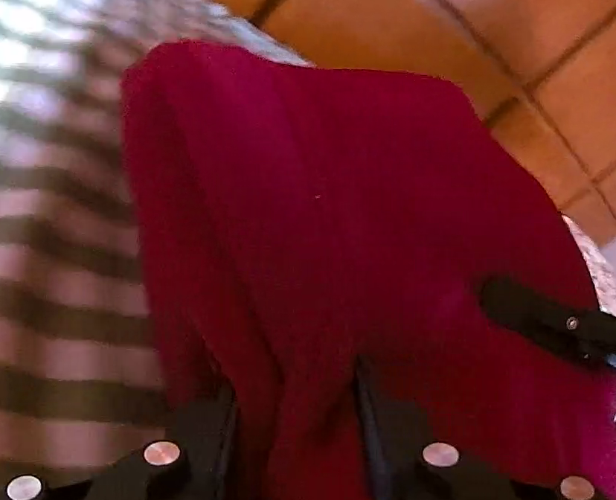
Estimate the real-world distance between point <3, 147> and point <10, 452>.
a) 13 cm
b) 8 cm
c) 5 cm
a
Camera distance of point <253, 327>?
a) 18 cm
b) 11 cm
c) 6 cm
b
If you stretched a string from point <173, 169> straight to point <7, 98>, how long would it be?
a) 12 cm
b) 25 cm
a
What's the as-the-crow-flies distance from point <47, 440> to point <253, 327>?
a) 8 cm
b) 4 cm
a
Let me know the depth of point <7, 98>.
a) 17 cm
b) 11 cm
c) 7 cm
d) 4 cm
a
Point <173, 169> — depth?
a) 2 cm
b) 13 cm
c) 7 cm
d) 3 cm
b
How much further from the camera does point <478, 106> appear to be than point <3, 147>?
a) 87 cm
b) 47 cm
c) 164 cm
b
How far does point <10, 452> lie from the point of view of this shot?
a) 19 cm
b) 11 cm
b
